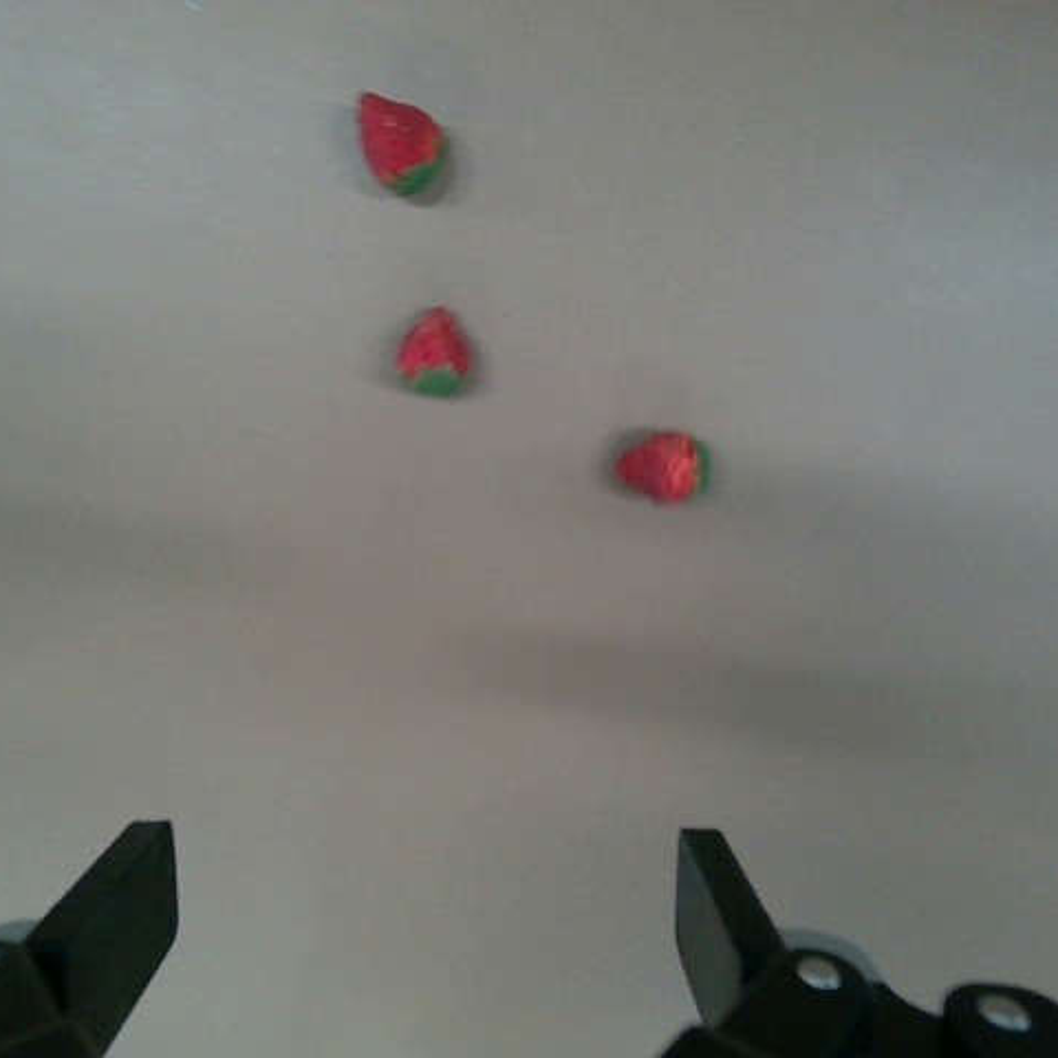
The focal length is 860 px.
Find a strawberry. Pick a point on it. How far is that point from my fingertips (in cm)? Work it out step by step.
Where the fingertips would meet: pixel (434, 842), depth ≈ 16.4 cm
Strawberry: pixel (404, 144), depth ≈ 32.4 cm
Forward = object depth − fingertip depth = 32.4 − 16.4 = 16.0 cm
Right of the fingertips ≈ -2.2 cm
Down from the fingertips ≈ -20.8 cm
Distance = √(forward² + right² + down²) = √(16.0² + (-2.2)² + (-20.8)²) = 26.3 cm
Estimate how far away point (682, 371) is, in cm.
37.1
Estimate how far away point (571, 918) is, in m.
0.45
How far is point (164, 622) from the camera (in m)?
0.41
